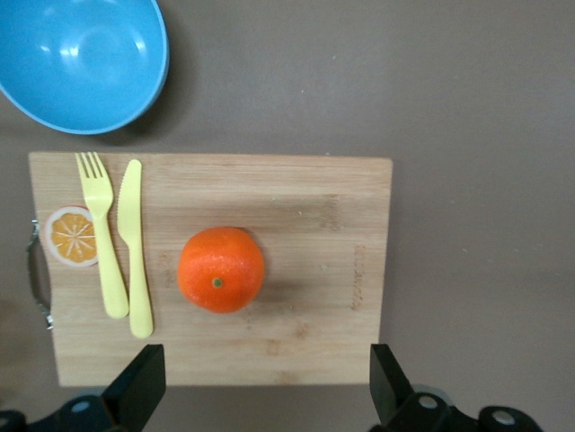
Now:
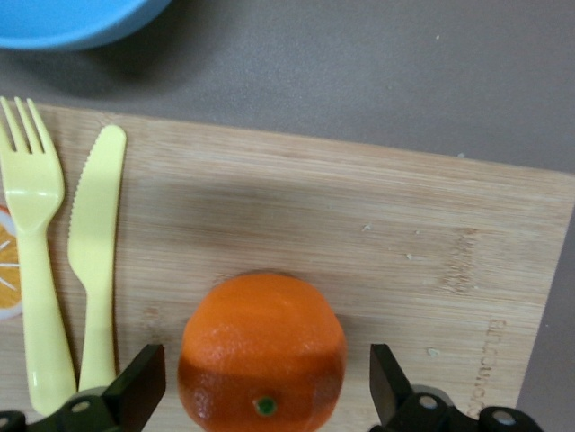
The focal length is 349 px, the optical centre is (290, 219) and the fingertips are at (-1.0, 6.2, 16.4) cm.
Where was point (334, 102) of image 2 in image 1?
[250, 132]
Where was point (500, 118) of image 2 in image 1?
[345, 130]
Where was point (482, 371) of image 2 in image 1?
[356, 277]
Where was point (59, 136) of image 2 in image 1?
[109, 167]
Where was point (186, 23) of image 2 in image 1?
[167, 101]
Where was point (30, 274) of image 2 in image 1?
[100, 241]
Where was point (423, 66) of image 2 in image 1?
[297, 108]
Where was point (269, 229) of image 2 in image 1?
[221, 205]
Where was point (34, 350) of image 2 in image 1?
[105, 281]
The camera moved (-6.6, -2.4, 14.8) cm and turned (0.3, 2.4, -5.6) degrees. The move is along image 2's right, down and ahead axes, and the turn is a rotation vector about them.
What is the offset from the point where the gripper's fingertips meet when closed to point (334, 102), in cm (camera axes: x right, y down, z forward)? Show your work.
Match in image 1: (250, 132)
Lens distortion: small
Without the rotation = (250, 132) rotated by (-0.3, -2.4, 5.6) degrees = (244, 129)
Parallax in x = 244 − 334 = -90 px
Pixels from centre = 244 − 290 = -46 px
Depth = (focal length × move right − pixels from centre × move ahead) / parallax = (349 × (-6.6) − (-46) × 14.8) / (-90) = (-2303.4 − (-680.8)) / (-90) = -1622.6 / (-90) = 18.0 cm
Right of the camera = (x − centre x) × depth / focal length = (334 − 290) × 18.0 / 349 = 2.3 cm
Down from the camera = (y − centre y) × depth / focal length = (102 − 219) × 18.0 / 349 = -6.0 cm
From the fingertips = (right, down, depth) − fingertips = (2.3, -6.0, 18.0) − (-1.0, 6.2, 16.4) = (3.3, -12.2, 1.6) cm
Would closing now pinch that exact spot? no
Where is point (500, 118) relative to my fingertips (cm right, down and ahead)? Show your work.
Match in image 1: (345, 130)
Lens distortion: small
Without the rotation = (345, 130) rotated by (-0.3, -2.4, 5.6) degrees = (338, 138)
Parallax in x = 338 − 500 = -162 px
Pixels from centre = 338 − 290 = 48 px
Depth = (focal length × move right − pixels from centre × move ahead) / parallax = (349 × (-6.6) − 48 × 14.8) / (-162) = (-2303.4 − 710.4) / (-162) = -3013.8 / (-162) = 18.6 cm
Right of the camera ≈ 11.3 cm
Down from the camera ≈ -5.5 cm
From the fingertips = (right, down, depth) − fingertips = (11.3, -5.5, 18.6) − (-1.0, 6.2, 16.4) = (12.3, -11.7, 2.2) cm
Would closing now pinch that exact spot? no
